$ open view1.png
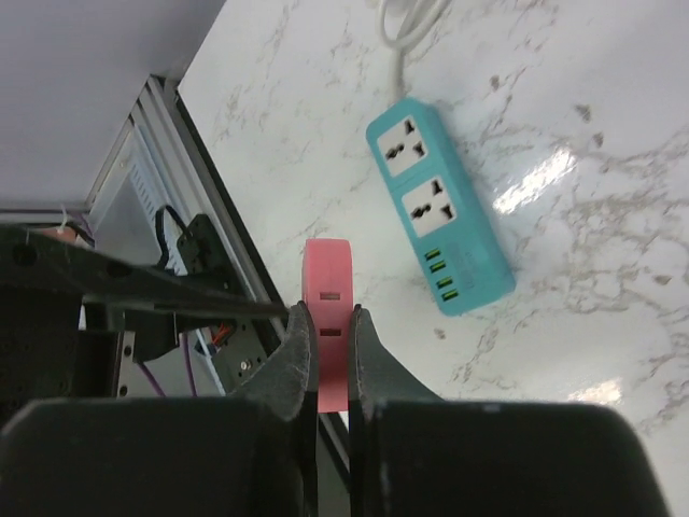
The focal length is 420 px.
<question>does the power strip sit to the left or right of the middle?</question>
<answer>Right</answer>
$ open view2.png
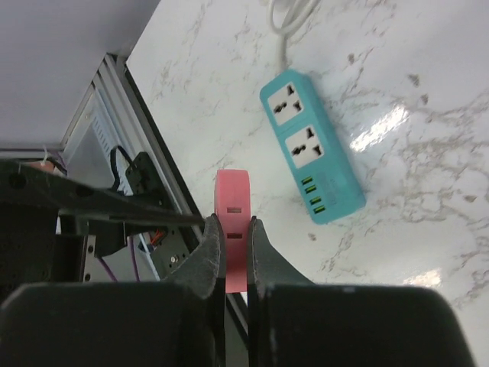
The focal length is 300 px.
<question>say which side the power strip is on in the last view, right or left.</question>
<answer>Right</answer>
